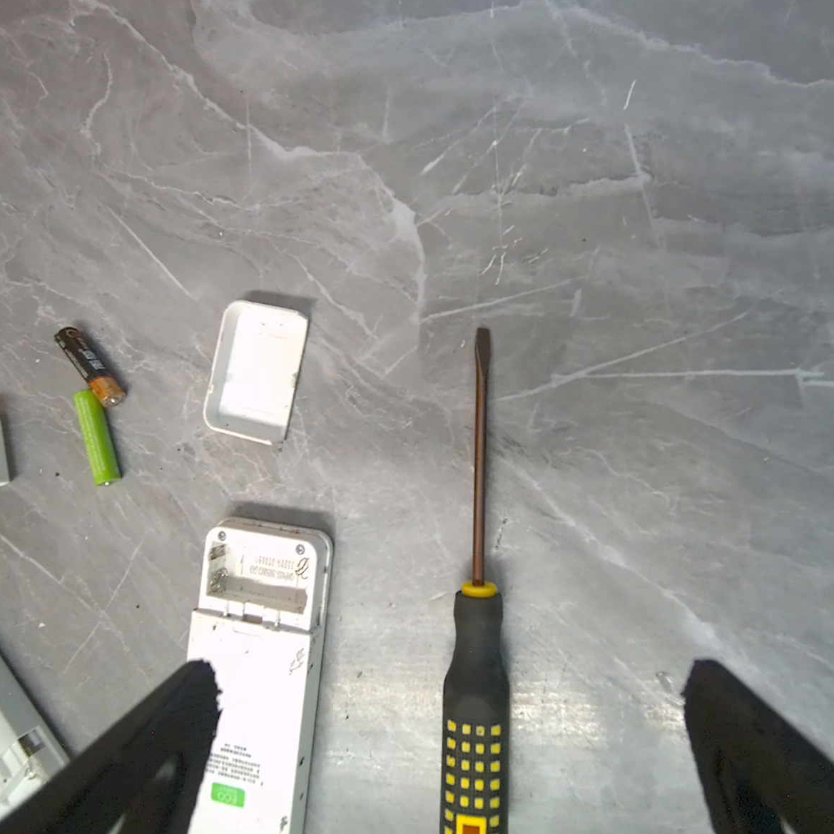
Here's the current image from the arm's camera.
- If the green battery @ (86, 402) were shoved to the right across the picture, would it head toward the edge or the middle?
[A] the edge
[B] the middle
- B
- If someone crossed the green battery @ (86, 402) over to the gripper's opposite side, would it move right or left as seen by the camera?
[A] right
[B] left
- A
